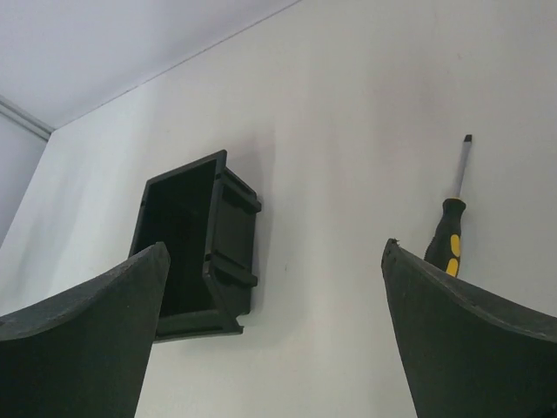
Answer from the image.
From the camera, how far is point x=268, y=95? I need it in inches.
About 20.6 in

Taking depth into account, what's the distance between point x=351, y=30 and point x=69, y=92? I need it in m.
About 0.665 m

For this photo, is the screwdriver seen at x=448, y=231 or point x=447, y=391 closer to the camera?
Point x=447, y=391

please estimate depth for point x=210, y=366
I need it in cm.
About 36.7 cm

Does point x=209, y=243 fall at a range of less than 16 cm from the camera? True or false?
False

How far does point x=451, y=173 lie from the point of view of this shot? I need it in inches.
About 13.0 in

